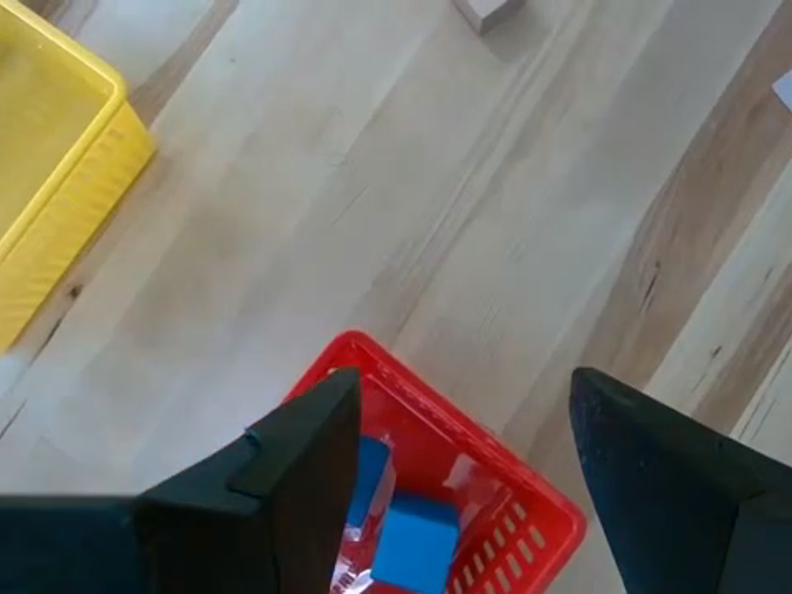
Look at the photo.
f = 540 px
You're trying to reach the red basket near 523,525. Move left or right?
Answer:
right
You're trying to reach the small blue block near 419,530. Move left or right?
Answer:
left
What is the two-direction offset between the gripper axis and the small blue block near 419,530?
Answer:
left 1.3 cm, down 10.5 cm
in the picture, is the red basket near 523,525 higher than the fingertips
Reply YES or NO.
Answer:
NO
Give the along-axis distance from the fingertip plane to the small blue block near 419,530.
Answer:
7.5 cm
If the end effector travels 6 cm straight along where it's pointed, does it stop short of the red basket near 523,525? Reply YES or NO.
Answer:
YES
